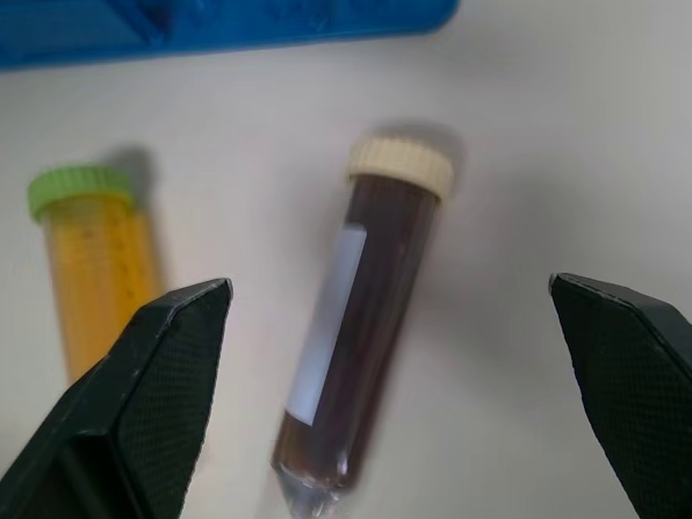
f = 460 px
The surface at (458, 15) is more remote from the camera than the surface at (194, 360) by 10 cm.
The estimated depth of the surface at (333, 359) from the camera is 14 cm.
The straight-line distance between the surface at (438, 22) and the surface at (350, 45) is 4 cm.
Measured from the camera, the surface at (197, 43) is 19 cm away.
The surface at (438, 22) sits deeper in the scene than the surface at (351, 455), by 4 cm.
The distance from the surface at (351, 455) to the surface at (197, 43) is 17 cm.
